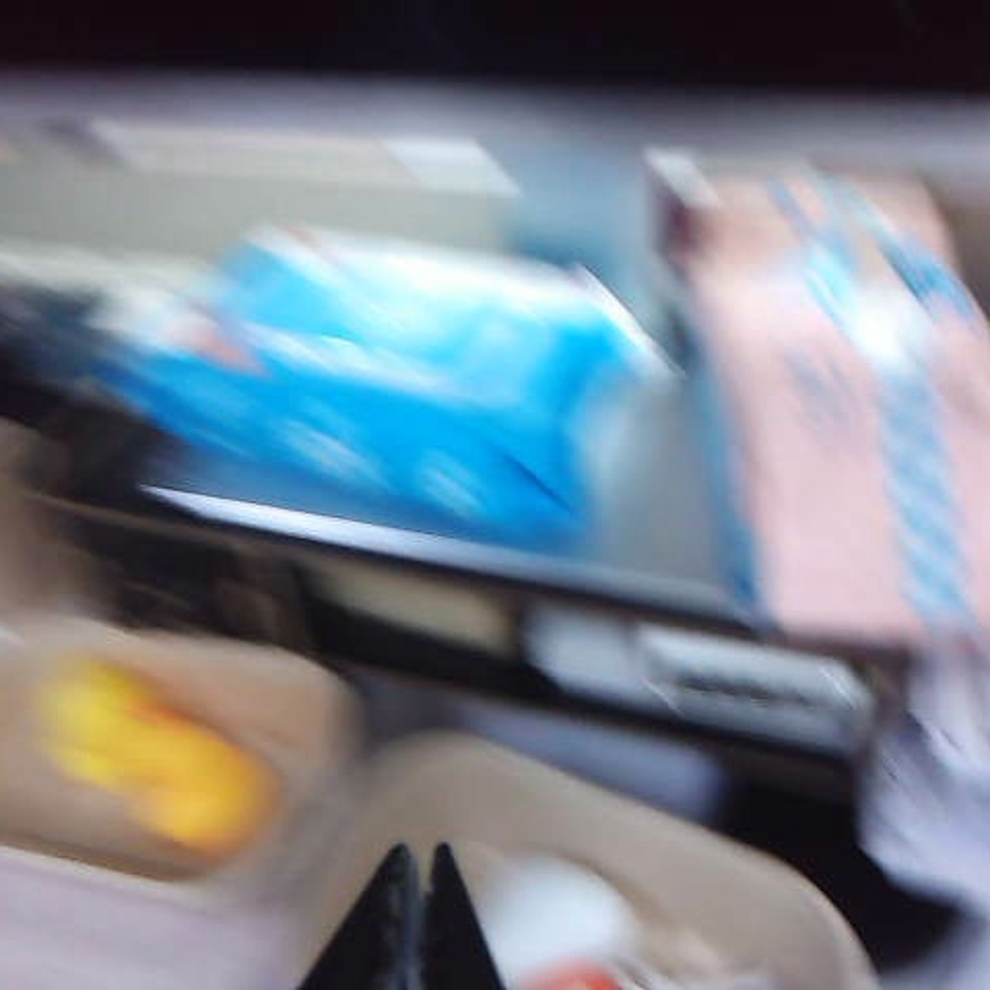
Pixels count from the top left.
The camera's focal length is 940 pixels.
<question>The ducks: which way does the whitish blob have to move to get there, right or left?</question>
<answer>left</answer>
<question>Hey, can you tell me if the ducks is wider than 4.4 inches? Answer yes or no.</question>
<answer>no</answer>
